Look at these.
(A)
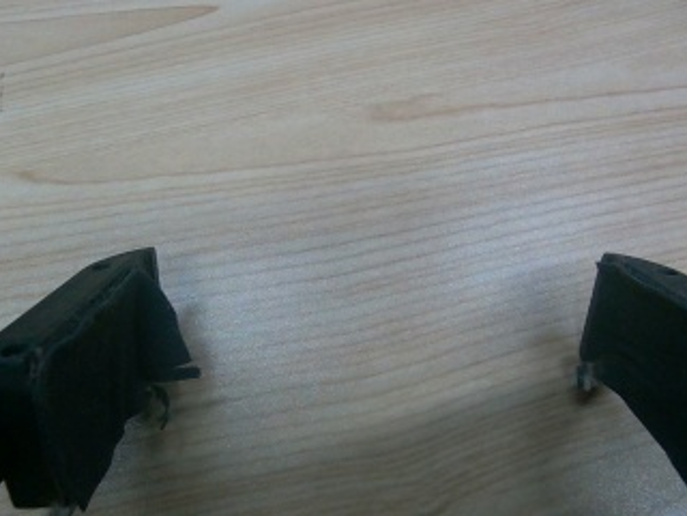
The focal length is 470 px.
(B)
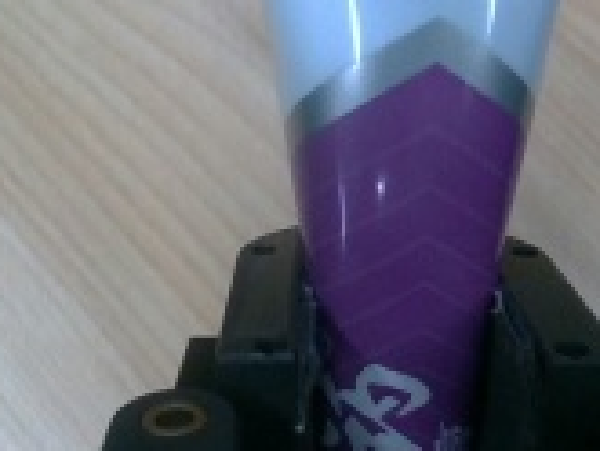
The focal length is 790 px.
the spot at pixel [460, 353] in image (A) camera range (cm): 9.9
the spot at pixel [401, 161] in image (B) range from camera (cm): 8.1
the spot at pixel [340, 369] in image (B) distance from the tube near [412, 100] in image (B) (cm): 3.0
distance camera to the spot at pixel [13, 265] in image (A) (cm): 10.2
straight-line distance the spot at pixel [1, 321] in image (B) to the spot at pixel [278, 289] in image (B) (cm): 12.9
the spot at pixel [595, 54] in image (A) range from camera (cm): 13.9
